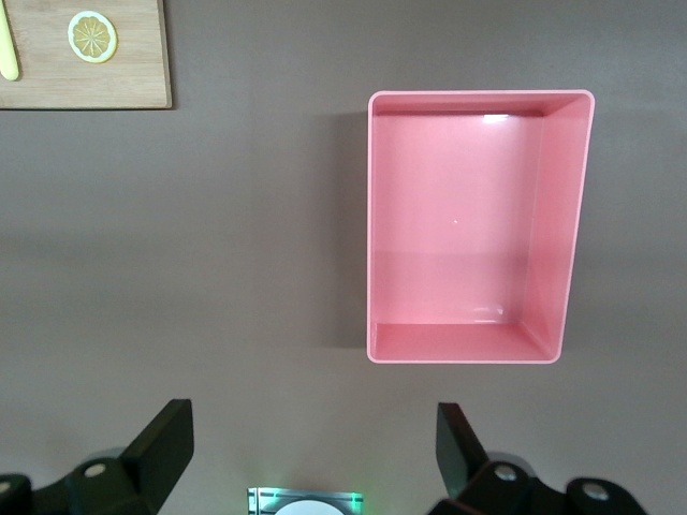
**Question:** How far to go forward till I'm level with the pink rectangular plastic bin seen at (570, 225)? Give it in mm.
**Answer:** Around 325 mm forward.

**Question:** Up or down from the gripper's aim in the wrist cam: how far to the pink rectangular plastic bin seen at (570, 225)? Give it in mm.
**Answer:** Move 61 mm up.

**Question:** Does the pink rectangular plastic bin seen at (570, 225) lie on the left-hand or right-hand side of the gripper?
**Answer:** Should be right.

